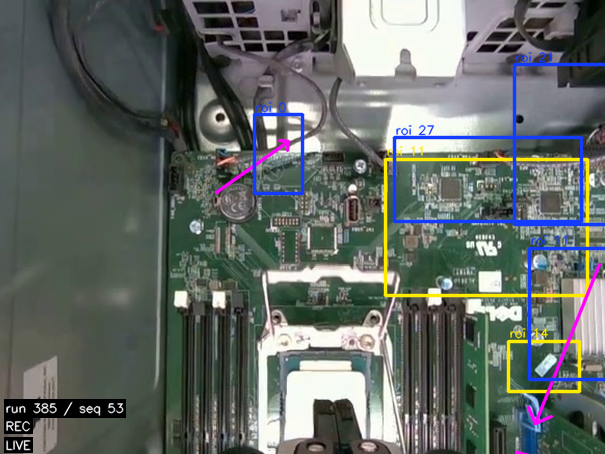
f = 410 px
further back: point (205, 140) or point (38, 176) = point (205, 140)
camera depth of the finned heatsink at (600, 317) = 0.22 m
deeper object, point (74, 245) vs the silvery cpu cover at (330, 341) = the silvery cpu cover at (330, 341)
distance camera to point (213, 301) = 0.22 m
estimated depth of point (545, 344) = 0.23 m
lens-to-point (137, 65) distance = 0.20 m
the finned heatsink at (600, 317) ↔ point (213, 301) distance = 0.21 m
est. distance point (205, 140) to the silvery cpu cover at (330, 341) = 0.14 m
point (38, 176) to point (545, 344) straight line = 0.26 m
